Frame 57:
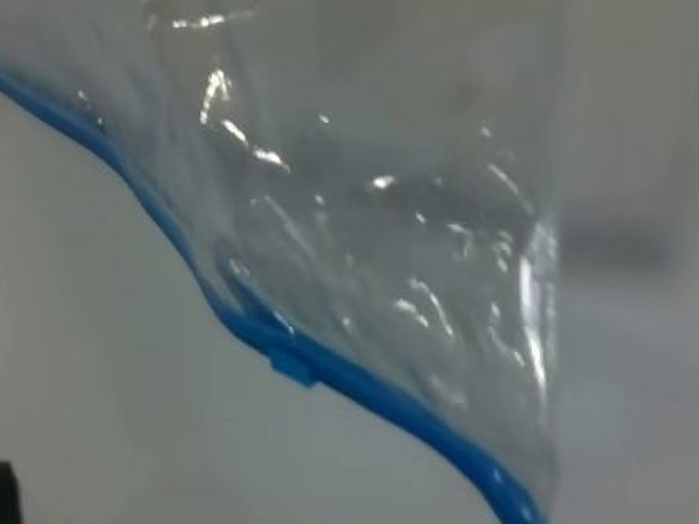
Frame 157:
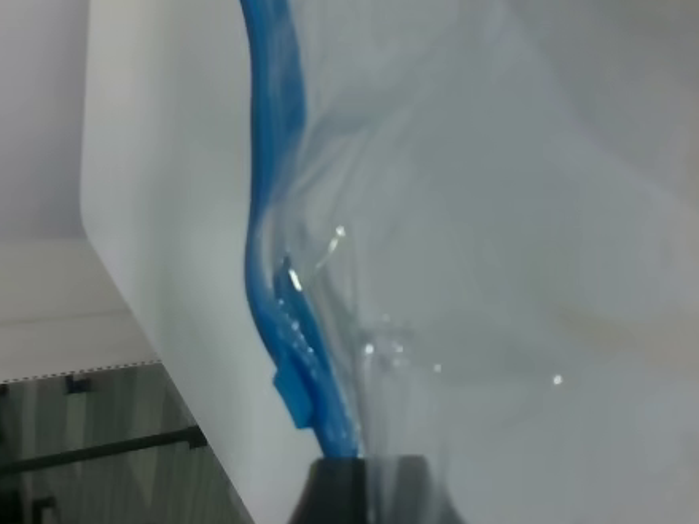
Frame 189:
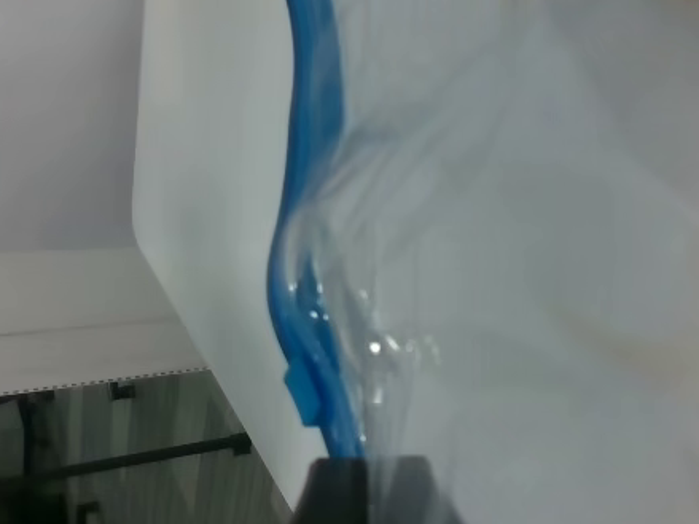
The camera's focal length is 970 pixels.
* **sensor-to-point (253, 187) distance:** 51.8 centimeters.
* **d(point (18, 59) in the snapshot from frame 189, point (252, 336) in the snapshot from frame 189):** 27.7 centimeters.
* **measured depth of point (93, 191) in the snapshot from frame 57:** 29.1 centimeters.
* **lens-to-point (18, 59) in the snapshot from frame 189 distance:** 66.5 centimeters.
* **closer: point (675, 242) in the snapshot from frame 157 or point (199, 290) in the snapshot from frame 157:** Point (675, 242) in the snapshot from frame 157.
